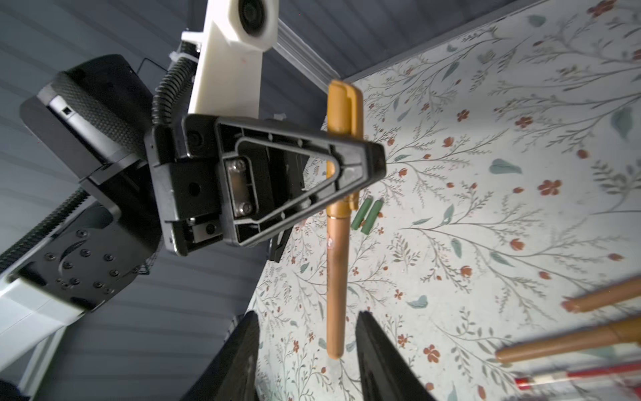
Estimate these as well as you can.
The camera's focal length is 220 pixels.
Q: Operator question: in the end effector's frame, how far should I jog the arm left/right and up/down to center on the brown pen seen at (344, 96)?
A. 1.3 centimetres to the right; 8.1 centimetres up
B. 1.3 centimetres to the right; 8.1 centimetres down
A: A
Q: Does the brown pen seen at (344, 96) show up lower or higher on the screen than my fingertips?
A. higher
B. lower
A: A
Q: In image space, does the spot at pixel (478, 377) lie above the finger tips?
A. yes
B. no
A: B
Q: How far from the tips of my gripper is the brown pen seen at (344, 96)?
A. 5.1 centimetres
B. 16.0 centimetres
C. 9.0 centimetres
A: C
